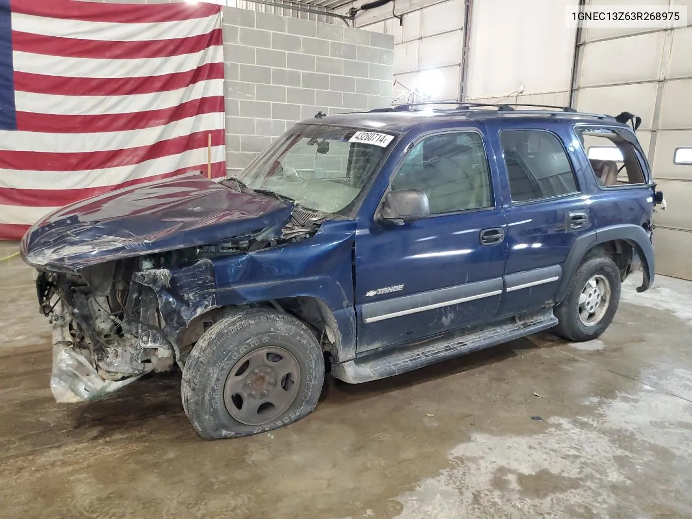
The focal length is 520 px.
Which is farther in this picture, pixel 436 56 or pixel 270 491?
pixel 436 56

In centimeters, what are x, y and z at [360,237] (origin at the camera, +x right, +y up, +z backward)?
(9, 13, -311)

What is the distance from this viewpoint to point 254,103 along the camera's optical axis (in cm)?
730

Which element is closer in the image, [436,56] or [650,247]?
[650,247]

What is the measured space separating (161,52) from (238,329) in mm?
5190

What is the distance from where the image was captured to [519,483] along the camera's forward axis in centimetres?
273

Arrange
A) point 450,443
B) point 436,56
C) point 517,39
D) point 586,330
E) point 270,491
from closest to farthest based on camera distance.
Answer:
point 270,491, point 450,443, point 586,330, point 517,39, point 436,56

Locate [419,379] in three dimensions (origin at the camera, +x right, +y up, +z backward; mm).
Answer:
(556, -909, -3928)

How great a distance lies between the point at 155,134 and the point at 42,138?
133cm

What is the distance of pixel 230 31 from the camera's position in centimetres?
696

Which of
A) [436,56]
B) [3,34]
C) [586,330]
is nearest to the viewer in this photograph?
[586,330]

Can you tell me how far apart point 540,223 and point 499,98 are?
768 centimetres

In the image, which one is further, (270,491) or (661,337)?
(661,337)

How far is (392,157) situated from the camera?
326 centimetres

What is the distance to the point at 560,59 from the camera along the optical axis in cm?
935

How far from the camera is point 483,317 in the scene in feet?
12.5

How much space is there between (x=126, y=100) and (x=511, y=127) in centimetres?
508

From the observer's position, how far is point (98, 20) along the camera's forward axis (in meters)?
6.36

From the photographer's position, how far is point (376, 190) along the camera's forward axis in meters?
3.18

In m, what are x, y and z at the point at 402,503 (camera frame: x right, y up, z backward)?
(0.28, -1.19, -2.54)

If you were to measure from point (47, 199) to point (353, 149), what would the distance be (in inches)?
193

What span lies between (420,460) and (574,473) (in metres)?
0.84

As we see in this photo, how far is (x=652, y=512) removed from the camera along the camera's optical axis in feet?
8.39
